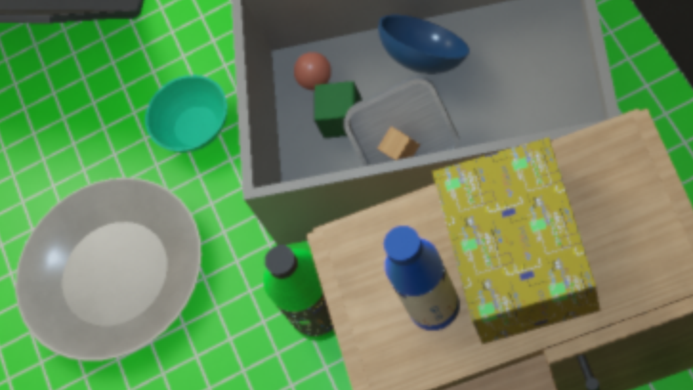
Query: From this vantage point, how far off is the tray @ (405, 115)?
A. 223 cm
B. 136 cm
C. 366 cm
Result: B. 136 cm
Query: Compared to the box @ (516, 241), how much farther from the lens is the point at (216, 130)?
A. 35 cm
B. 6 cm
C. 10 cm
D. 19 cm
Result: A. 35 cm
Query: Let me know whether the ball @ (312, 71) is farther from the camera than 60 cm.
A. Yes
B. No
Result: A. Yes
